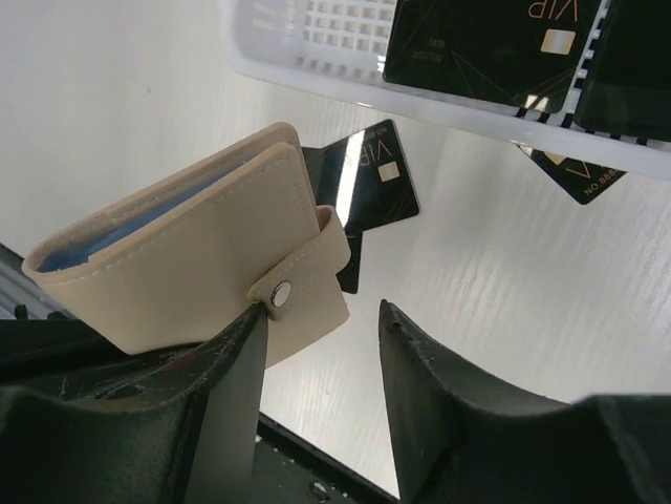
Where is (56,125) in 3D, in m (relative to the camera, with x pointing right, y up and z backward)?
(-0.259, 0.120, -0.376)

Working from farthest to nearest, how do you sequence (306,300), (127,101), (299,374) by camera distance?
(127,101), (299,374), (306,300)

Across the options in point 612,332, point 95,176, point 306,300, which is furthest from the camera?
point 95,176

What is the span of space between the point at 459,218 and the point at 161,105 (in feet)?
0.757

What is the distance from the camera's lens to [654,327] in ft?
0.590

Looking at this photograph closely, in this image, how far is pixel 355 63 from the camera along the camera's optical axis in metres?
0.218

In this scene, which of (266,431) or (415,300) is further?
(266,431)

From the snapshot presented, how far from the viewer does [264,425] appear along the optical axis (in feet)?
1.075

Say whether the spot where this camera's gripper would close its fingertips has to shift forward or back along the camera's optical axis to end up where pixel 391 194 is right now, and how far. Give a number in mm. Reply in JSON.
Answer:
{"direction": "forward", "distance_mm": 78}

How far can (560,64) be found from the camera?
0.170 m

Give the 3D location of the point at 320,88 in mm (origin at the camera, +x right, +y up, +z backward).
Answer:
(-7, 77, -189)

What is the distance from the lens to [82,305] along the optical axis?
0.340 feet

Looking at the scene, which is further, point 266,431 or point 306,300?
point 266,431

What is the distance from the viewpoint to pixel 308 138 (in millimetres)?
245

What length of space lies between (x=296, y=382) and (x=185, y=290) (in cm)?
20.1

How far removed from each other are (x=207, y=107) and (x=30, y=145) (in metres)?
0.252

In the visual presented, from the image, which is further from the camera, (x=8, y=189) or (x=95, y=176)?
(x=8, y=189)

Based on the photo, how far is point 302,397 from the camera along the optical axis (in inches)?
11.80

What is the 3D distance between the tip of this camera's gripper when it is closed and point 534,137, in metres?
0.100

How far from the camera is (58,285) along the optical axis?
3.81 inches

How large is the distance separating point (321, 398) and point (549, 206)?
0.194 m

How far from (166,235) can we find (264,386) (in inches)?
9.46

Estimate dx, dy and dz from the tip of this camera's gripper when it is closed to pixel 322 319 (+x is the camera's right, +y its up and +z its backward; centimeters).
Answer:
(-0.2, -0.6, -1.7)

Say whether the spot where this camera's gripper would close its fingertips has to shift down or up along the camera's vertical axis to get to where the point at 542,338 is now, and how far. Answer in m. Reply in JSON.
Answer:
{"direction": "down", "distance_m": 0.022}

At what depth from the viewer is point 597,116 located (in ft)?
0.549

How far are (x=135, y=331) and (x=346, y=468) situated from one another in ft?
0.754

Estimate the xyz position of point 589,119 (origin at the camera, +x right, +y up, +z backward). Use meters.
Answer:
(0.106, 0.057, -0.169)
